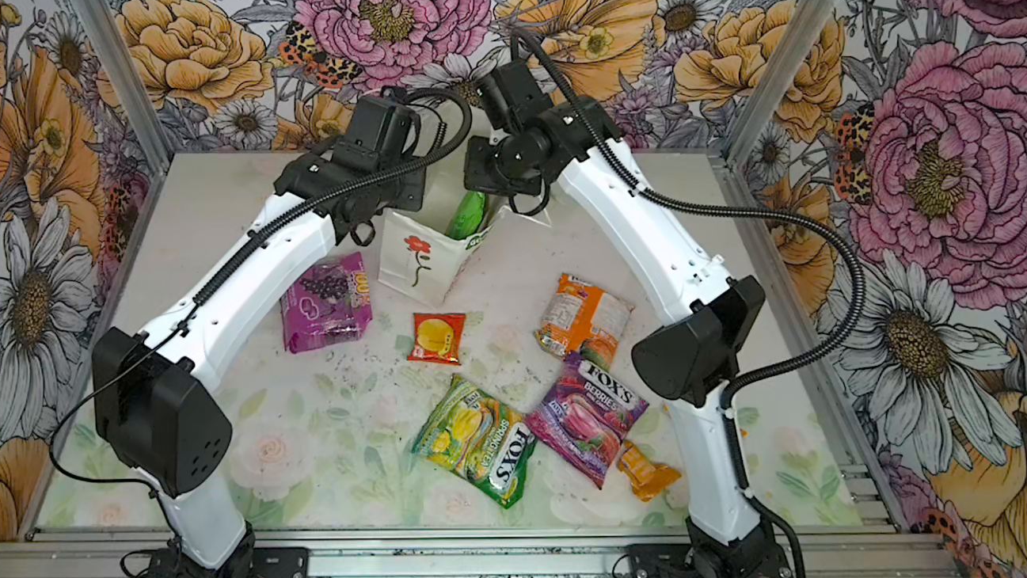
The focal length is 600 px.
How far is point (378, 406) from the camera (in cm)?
89.9
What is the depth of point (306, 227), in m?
0.533
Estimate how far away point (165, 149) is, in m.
1.225
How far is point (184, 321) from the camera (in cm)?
46.8
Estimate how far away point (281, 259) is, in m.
0.519
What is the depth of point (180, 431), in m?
0.440
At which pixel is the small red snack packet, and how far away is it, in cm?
(437, 338), 94.6 cm
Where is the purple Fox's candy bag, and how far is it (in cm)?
(584, 418), 85.9 cm
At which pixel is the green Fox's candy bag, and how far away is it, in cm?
(469, 431), 84.6 cm
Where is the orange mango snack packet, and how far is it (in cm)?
(582, 317), 95.3 cm
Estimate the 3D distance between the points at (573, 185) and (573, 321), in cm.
41.6
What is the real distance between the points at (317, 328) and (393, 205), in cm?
28.4
